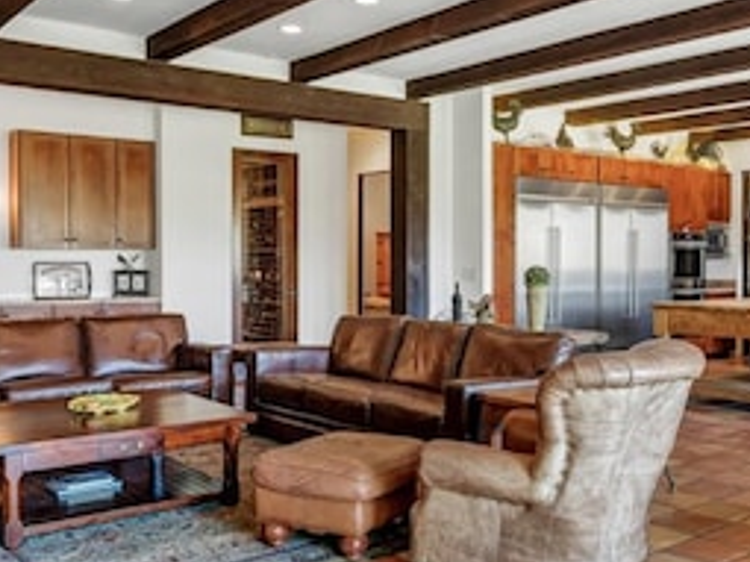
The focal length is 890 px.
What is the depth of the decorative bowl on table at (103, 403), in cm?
432.4
